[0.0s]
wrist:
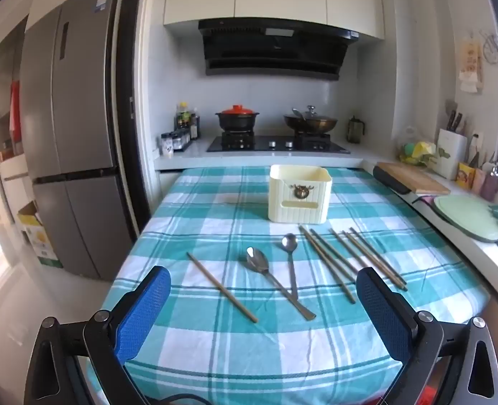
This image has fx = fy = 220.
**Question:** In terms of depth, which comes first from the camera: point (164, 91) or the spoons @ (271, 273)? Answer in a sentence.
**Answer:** The spoons @ (271, 273) are closest.

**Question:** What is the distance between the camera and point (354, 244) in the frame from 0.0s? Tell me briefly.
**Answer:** Around 49.3 cm.

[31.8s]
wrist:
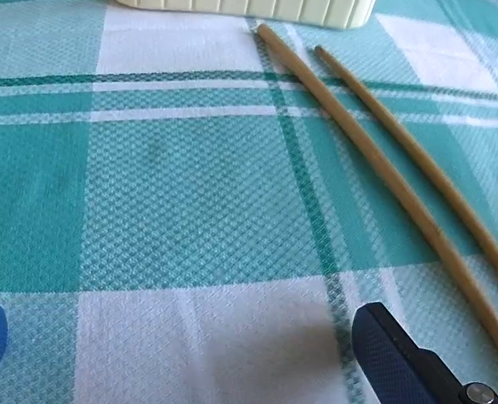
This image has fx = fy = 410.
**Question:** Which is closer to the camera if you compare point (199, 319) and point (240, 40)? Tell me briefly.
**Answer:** Should be point (199, 319).

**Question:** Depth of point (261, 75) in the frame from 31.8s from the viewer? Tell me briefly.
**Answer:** Depth: 18.1 cm.

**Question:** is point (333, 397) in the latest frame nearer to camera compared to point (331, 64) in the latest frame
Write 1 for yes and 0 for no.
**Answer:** 1

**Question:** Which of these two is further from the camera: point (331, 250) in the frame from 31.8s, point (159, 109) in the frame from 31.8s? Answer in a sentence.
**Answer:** That would be point (159, 109) in the frame from 31.8s.

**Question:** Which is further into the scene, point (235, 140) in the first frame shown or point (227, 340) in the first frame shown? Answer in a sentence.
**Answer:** Point (235, 140) in the first frame shown is further.

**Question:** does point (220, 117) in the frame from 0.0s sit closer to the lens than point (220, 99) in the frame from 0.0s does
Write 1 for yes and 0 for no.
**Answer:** 1

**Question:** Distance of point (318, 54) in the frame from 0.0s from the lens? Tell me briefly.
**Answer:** Around 111.5 cm.

